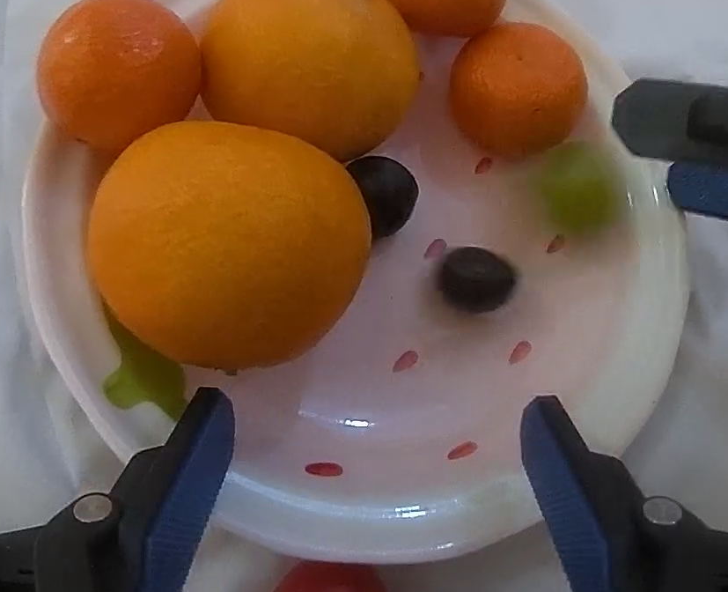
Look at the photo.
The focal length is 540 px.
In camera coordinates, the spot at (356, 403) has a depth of 0.150 m.
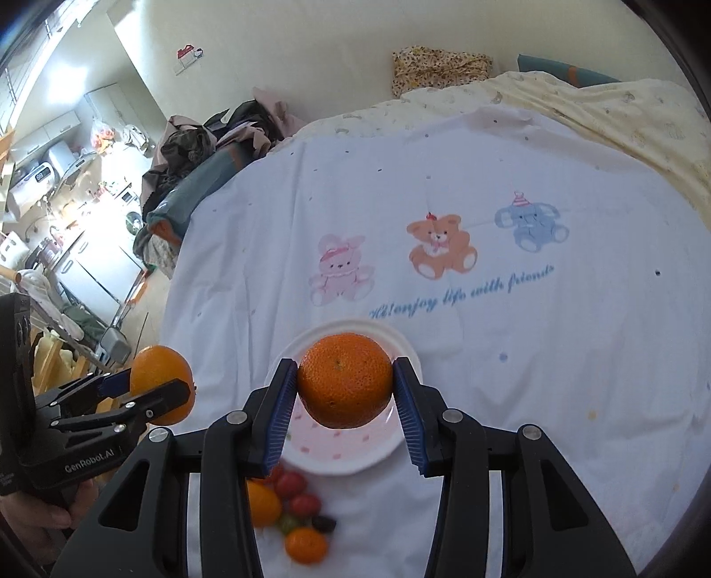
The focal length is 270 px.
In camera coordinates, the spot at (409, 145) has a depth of 0.653 m.
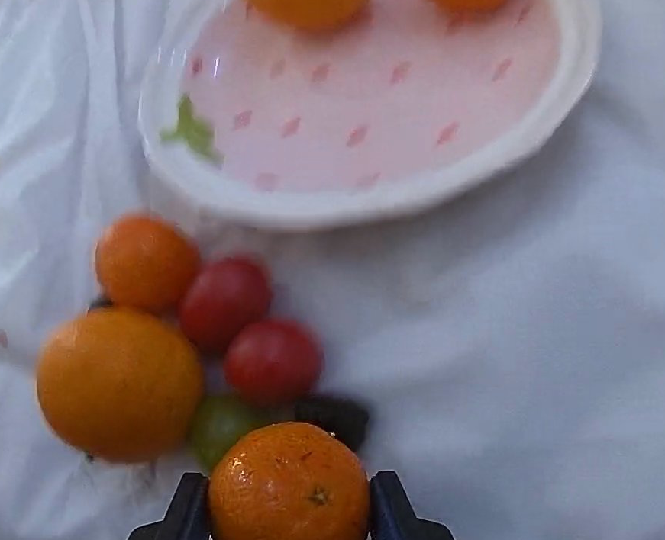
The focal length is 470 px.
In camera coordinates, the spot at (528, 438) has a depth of 0.119 m.
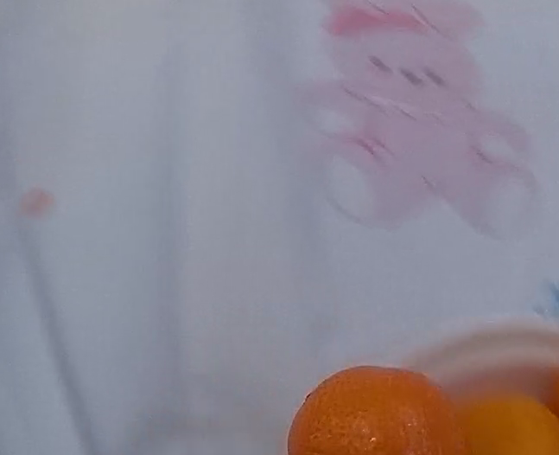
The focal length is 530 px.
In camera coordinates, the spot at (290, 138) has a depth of 0.209 m.
